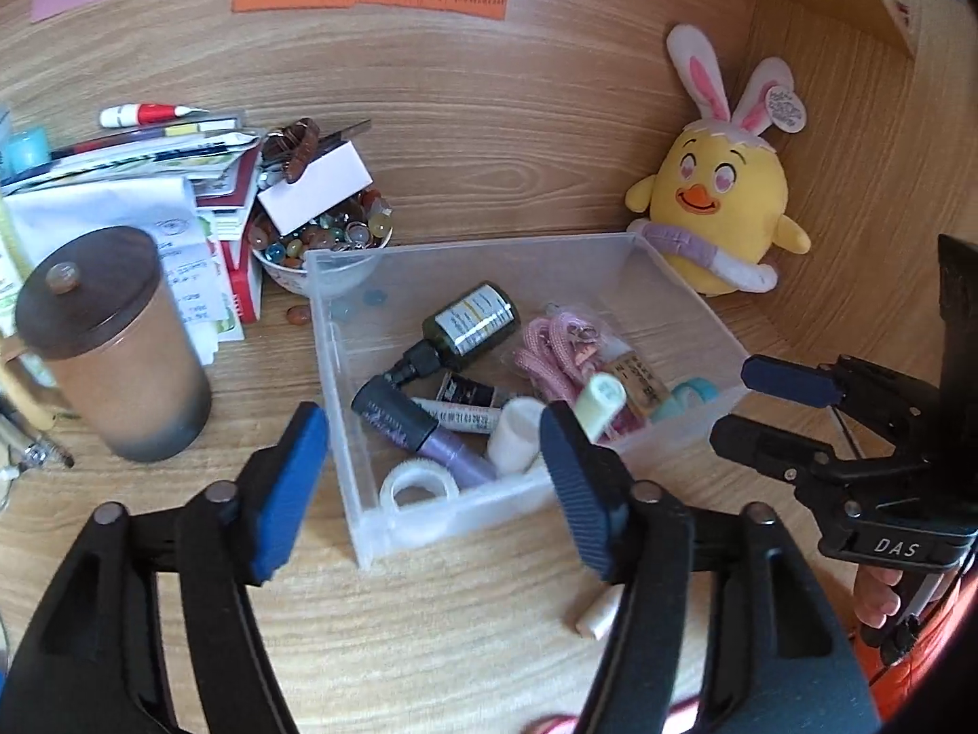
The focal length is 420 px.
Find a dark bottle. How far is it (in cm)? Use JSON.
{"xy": [474, 322], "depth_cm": 25.4}
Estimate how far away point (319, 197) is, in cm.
26.2
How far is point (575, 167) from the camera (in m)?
0.394
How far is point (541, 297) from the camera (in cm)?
31.8
